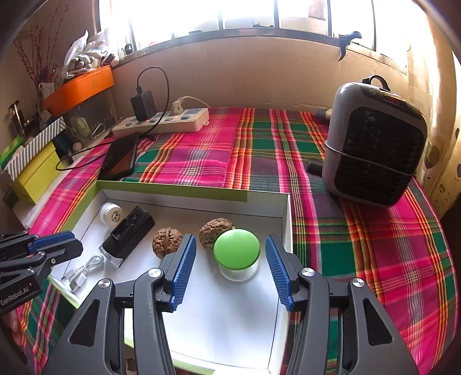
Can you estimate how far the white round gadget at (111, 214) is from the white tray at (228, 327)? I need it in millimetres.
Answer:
about 164mm
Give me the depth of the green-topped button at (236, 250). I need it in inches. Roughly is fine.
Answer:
about 5in
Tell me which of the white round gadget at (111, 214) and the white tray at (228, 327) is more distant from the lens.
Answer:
the white round gadget
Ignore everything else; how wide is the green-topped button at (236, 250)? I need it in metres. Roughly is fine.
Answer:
about 0.03m
